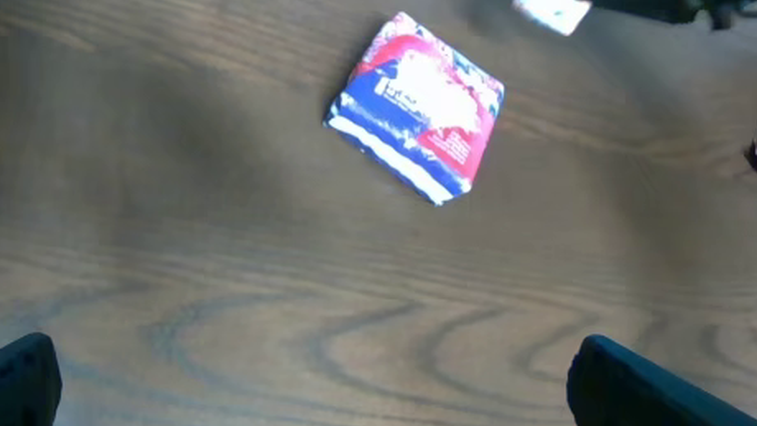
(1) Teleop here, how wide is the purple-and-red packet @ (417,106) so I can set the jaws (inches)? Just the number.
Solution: 5.4
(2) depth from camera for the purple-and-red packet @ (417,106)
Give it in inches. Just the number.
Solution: 18.2
